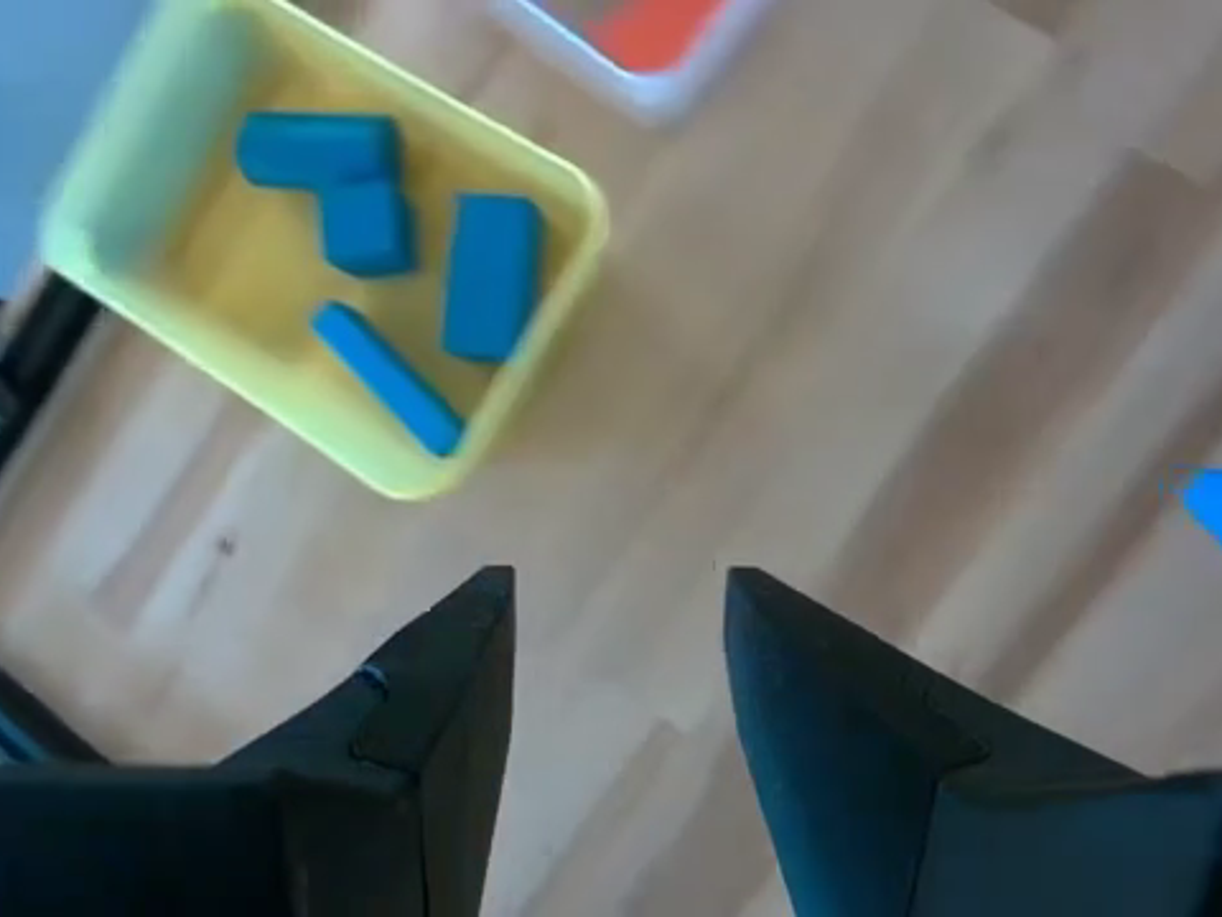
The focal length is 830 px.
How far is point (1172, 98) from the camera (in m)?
0.293
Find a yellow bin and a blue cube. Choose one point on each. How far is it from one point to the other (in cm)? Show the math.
Yellow bin: at (187, 245), depth ≈ 35.7 cm
Blue cube: at (492, 284), depth ≈ 30.4 cm
Difference across the image ≈ 14.0 cm
Depth difference = 35.7 − 30.4 = 5.3 cm
Straight-line distance = √(difference across the image² + depth difference²) = √(14.0² + 5.3²) = 15.0 cm
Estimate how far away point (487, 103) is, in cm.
33.6
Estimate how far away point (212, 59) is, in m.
0.330
